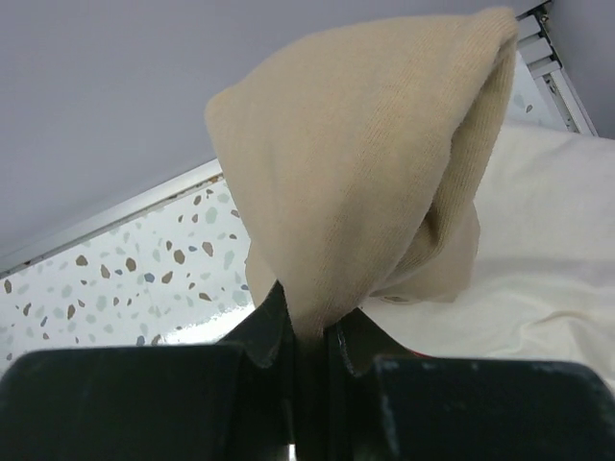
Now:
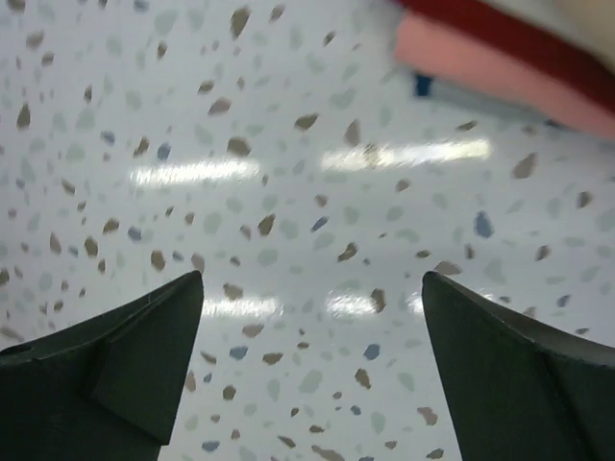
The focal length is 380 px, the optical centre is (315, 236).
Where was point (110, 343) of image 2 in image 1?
on the gripper
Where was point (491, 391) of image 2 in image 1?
on the gripper
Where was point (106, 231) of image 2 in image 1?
out of view
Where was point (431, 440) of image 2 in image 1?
out of view
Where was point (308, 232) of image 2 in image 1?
out of view
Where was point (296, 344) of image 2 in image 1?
out of view
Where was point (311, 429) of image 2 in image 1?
out of view
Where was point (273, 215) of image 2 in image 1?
out of view
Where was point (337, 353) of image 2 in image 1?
out of view
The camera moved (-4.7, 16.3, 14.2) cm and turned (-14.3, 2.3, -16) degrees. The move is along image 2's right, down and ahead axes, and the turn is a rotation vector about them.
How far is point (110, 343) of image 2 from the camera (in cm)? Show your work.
In image 1: it moves with the camera, so can't triangulate
Depth ≈ 8.2 cm
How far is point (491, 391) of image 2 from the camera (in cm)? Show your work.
In image 1: it moves with the camera, so can't triangulate
Depth ≈ 9.2 cm
